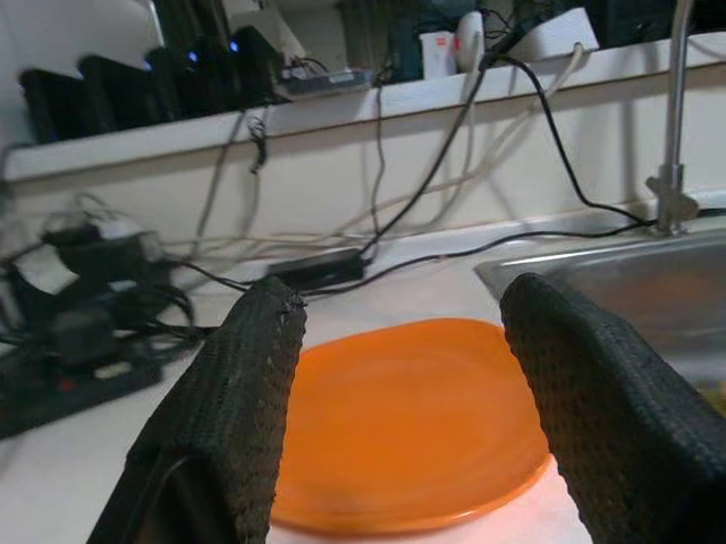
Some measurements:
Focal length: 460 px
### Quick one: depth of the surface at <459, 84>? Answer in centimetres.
It's roughly 57.6 centimetres from the lens.

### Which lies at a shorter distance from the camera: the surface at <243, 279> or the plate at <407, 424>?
Should be the plate at <407, 424>.

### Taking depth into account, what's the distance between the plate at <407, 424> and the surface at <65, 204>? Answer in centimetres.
I'd say 64.0 centimetres.

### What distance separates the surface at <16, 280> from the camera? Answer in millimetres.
It's roughly 540 millimetres from the lens.

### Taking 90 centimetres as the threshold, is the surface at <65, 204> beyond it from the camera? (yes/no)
No.

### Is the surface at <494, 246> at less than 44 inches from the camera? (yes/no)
Yes.

